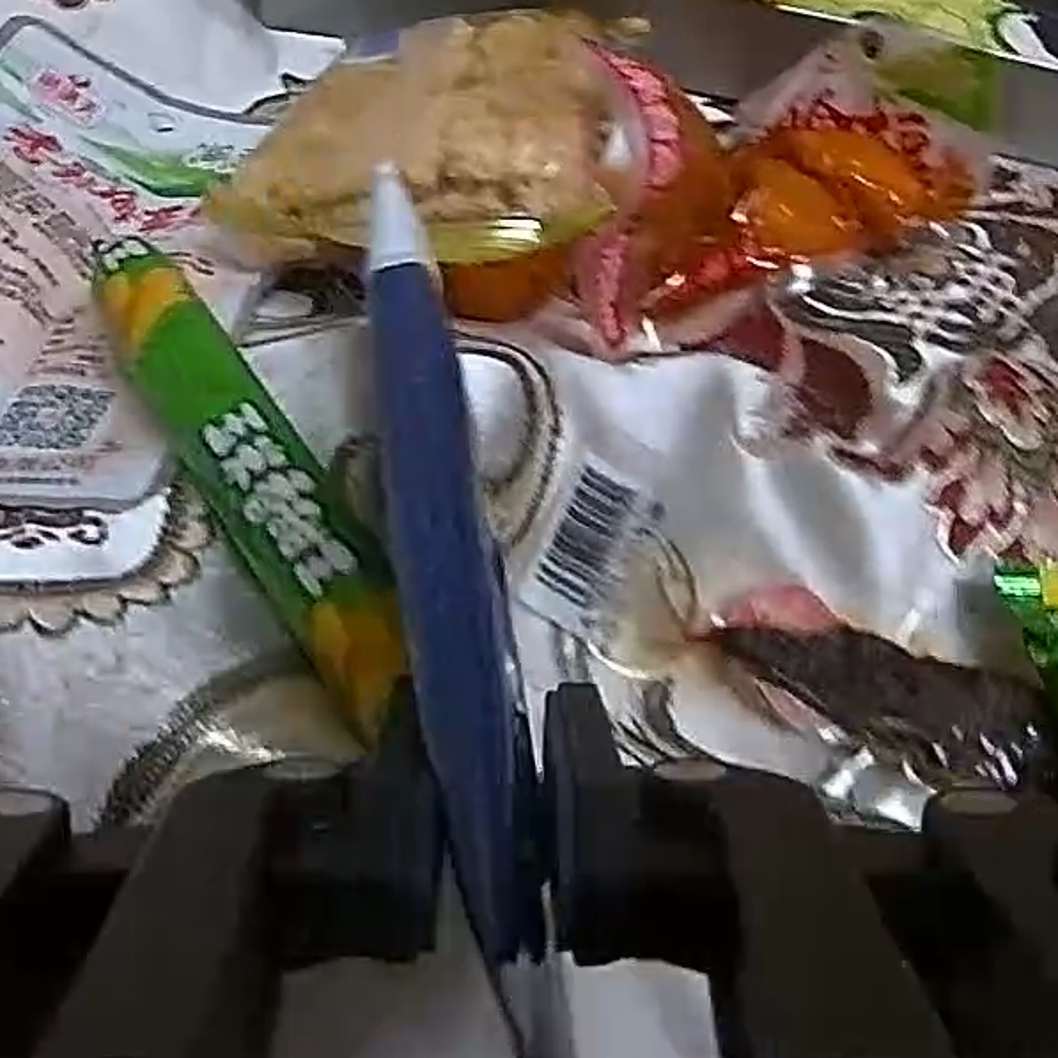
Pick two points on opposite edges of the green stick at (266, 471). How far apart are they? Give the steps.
Actual size: about 1.9 cm
Endpoints: (207, 510), (308, 445)
Size in pixels = sqrt((308 - 207)^2 + (510 - 445)^2) = 120 px
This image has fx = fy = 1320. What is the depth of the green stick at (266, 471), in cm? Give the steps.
Distance = focal length * actual size / size in pixels = 1320 * 1.9 / 120 = 20.9 cm
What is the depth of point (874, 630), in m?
0.221
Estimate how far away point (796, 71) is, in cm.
31.2
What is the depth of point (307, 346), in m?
0.240
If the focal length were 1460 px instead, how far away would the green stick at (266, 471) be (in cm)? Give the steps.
Distance = focal length * actual size / size in pixels = 1460 * 1.9 / 120 = 23.1 cm
